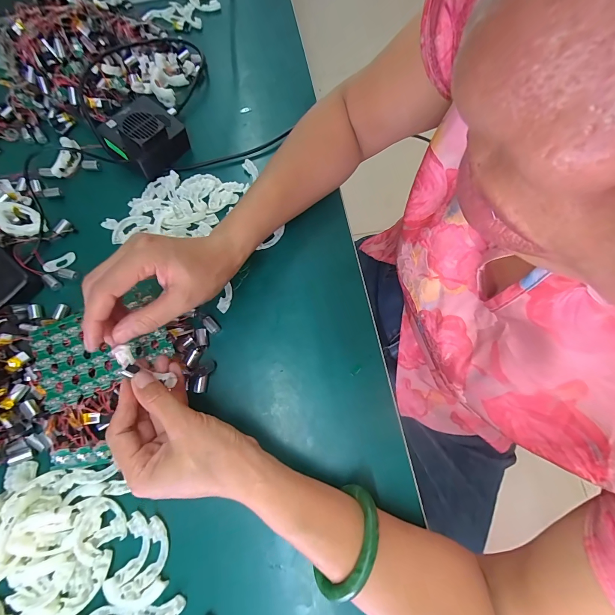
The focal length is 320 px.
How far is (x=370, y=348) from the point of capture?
0.34 m

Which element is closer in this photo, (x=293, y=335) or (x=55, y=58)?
(x=293, y=335)

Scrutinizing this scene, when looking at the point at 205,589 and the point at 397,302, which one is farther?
the point at 397,302

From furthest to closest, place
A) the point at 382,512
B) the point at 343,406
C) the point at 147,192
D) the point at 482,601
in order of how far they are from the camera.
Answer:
1. the point at 147,192
2. the point at 343,406
3. the point at 382,512
4. the point at 482,601

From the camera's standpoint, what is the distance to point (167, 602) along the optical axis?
28.2cm

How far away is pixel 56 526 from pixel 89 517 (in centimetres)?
2.9

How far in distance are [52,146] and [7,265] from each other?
18.8cm

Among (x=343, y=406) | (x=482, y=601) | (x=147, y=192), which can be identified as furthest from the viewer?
(x=147, y=192)

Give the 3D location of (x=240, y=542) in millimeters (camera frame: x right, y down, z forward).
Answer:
(-64, 224, 300)

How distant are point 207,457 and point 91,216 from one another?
340 millimetres

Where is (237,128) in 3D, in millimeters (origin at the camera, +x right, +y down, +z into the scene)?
(-94, -243, 429)

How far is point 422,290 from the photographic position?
0.28 meters

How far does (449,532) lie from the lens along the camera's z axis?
17.12 inches

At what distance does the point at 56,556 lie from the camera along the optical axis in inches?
11.29

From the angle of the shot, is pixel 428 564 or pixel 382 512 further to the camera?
pixel 382 512

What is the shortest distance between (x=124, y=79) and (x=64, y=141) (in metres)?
0.12

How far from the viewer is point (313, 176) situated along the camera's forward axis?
338 mm

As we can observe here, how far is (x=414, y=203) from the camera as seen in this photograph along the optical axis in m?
0.27

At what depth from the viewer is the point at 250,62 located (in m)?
0.45

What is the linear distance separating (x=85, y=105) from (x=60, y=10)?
11.5 centimetres

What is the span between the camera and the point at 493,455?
17.57 inches

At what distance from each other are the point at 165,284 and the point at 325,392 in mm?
189

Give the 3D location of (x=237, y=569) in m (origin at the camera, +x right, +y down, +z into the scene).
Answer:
(-0.066, 0.245, 0.295)
